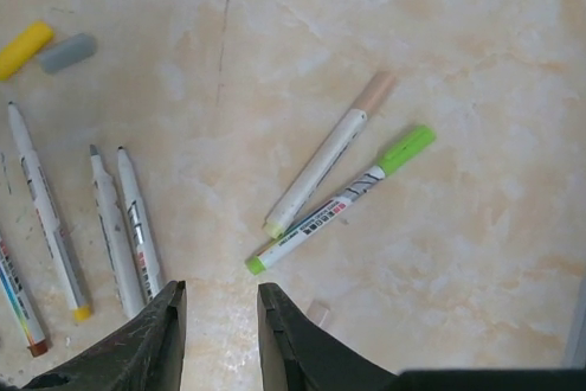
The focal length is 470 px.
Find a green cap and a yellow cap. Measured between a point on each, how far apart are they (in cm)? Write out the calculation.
Green cap: pixel (420, 136), depth ~ 28.3 cm
Yellow cap: pixel (39, 33), depth ~ 25.8 cm
Gap in the image plane ~ 23.0 cm
Depth gap = 28.3 - 25.8 = 2.5 cm
Straight-line distance = sqrt(gap in the image plane**2 + depth gap**2) = sqrt(23.0**2 + 2.5**2) = 23.1 cm
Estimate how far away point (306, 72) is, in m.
0.285
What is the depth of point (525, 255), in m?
0.302
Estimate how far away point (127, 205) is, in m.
0.270
